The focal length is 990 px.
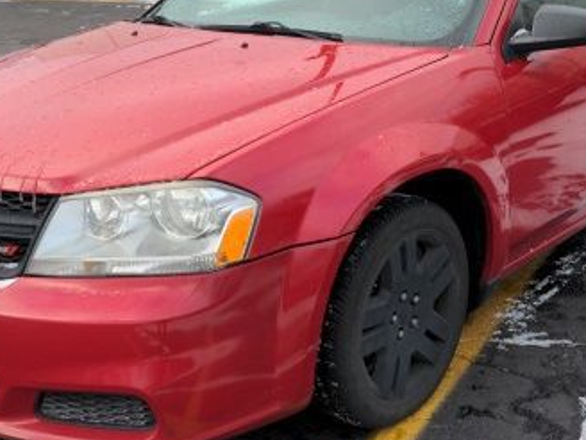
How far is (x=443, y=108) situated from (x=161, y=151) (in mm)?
948

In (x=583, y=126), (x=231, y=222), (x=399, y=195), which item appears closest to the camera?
(x=231, y=222)

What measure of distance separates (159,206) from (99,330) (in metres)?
0.34

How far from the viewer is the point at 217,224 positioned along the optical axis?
251cm

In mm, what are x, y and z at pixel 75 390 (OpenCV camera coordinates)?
(-540, 425, 2518)

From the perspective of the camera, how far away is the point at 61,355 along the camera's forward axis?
8.17ft

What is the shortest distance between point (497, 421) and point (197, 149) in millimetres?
1299

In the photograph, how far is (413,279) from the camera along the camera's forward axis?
304 cm

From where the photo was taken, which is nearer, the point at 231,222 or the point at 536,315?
the point at 231,222

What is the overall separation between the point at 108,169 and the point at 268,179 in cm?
42

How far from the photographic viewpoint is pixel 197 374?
2.49 m

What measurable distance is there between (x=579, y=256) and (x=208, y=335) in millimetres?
2331

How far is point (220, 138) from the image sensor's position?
2647 millimetres

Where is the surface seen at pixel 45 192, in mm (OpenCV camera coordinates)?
(-633, -72, 2568)

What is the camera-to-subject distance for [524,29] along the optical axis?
3.44m

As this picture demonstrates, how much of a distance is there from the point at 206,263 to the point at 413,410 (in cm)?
100

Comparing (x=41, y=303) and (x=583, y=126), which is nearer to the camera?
(x=41, y=303)

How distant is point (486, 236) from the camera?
3.31 meters

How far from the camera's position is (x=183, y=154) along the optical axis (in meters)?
2.59

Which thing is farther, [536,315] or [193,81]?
[536,315]

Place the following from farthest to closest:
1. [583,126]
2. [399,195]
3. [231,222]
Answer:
[583,126] > [399,195] > [231,222]

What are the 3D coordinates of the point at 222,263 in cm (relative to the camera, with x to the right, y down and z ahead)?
(-18, 11, 248)

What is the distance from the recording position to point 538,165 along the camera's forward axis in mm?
3455
